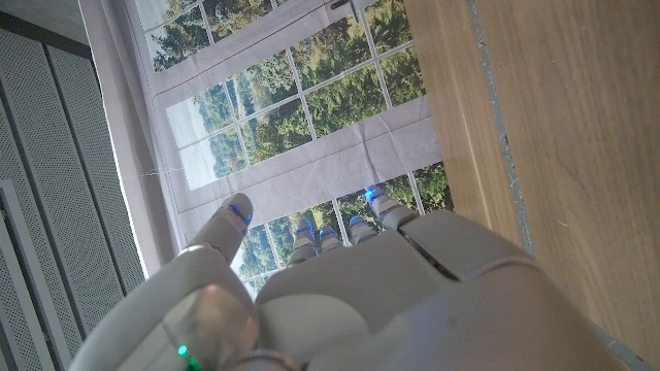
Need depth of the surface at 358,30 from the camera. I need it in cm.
~55.5 cm
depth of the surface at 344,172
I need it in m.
~0.583 m
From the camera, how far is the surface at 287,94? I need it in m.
~0.600 m
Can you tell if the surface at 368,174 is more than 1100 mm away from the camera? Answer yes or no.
No
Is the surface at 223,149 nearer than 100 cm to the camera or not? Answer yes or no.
Yes
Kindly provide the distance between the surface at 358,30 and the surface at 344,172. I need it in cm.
~31.5 cm
